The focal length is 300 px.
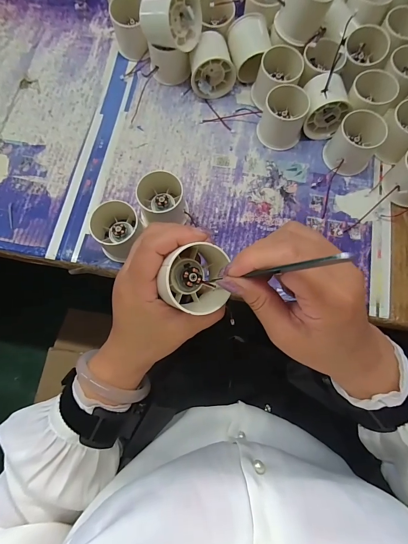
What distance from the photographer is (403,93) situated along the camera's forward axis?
352 millimetres

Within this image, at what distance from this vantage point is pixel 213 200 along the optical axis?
0.368 meters

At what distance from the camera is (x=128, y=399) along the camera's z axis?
26.1 cm

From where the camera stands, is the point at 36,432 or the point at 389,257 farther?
the point at 389,257

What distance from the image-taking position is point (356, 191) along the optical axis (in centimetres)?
36.6

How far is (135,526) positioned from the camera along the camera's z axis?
18.0cm

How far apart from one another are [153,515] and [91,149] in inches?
15.33

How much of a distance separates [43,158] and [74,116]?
73 millimetres

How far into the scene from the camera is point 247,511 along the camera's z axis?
19.5 centimetres

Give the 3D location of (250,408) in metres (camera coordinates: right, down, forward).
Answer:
(0.050, 0.148, 0.323)

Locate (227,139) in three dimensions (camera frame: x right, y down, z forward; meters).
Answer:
(0.031, -0.173, 0.388)

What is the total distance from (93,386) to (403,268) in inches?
13.65

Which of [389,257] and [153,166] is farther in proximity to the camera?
[153,166]

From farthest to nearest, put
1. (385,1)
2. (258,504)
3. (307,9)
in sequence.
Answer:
(385,1), (307,9), (258,504)

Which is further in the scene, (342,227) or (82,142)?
(82,142)

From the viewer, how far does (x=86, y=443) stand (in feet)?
0.831

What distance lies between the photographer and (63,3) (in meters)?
0.455

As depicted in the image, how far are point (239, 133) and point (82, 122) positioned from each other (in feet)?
0.696

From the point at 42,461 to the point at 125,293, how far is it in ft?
0.520

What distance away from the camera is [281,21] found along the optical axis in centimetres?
35.6

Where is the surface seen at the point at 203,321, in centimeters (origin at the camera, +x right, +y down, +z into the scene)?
(-0.1, 4.0, 24.0)

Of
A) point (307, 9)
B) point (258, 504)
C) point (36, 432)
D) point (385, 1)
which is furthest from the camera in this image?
point (385, 1)

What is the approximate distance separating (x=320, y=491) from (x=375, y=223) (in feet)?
0.933
